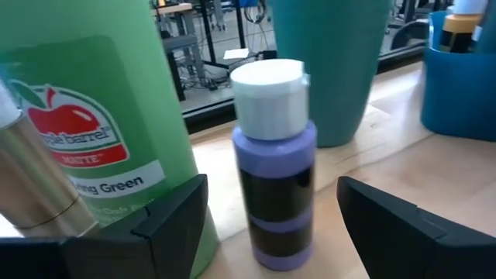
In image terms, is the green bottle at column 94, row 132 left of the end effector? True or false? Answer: True.
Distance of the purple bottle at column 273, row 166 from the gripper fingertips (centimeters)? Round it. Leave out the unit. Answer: 2
